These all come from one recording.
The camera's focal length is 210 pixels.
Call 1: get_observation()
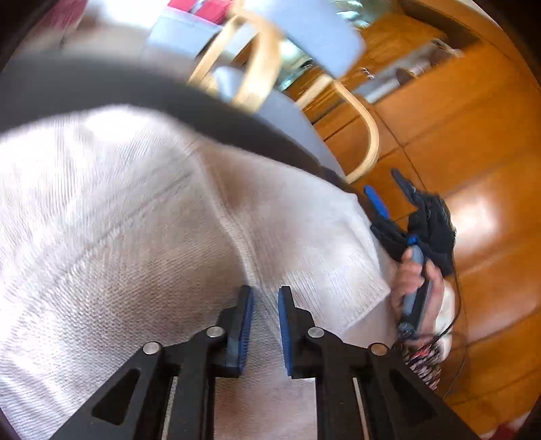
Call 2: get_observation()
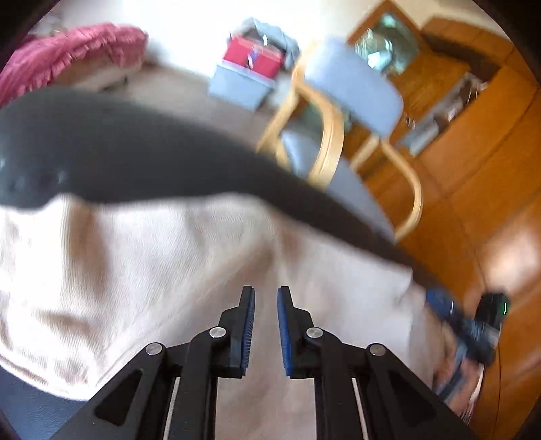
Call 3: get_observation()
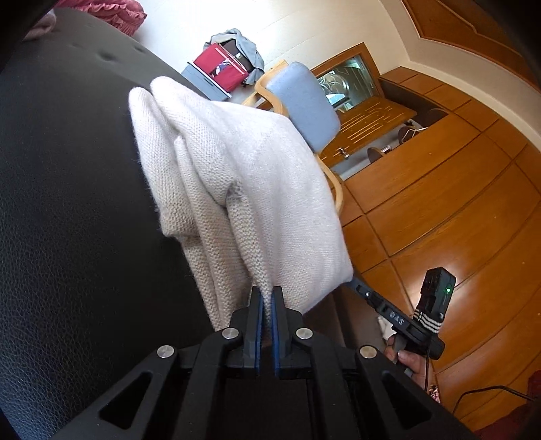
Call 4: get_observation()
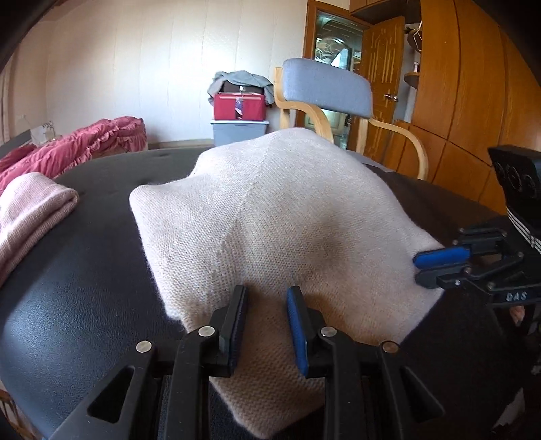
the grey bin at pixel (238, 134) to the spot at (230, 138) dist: 10 cm.
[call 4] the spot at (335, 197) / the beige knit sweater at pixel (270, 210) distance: 6 cm.
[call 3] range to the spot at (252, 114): 21 cm.
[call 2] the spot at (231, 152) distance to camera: 25 cm.
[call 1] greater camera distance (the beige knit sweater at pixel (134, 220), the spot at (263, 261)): The spot at (263, 261).
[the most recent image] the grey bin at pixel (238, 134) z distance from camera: 190 cm.
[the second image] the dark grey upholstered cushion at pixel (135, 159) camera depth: 18 cm.
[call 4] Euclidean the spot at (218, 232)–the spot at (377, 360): 12 cm.
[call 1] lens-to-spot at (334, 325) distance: 13 cm.
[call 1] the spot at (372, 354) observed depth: 6 cm.
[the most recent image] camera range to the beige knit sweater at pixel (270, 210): 16 cm.
